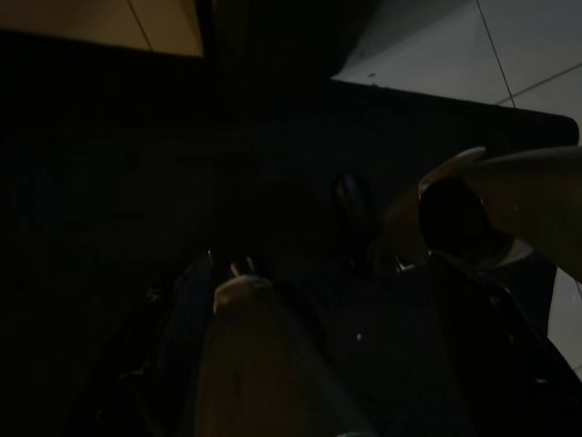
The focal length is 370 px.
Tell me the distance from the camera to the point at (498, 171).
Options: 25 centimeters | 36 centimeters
25 centimeters
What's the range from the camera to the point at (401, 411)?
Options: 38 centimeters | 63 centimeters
63 centimeters
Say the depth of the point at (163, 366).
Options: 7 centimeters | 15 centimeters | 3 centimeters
7 centimeters
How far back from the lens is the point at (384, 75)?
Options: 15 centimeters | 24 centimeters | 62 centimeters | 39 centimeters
62 centimeters
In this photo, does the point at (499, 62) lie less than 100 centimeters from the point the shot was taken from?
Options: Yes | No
Yes
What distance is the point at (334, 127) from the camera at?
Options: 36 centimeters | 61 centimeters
61 centimeters
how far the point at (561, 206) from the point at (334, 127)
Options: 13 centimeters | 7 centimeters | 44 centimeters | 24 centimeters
44 centimeters
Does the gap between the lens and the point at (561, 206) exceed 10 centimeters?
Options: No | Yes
Yes
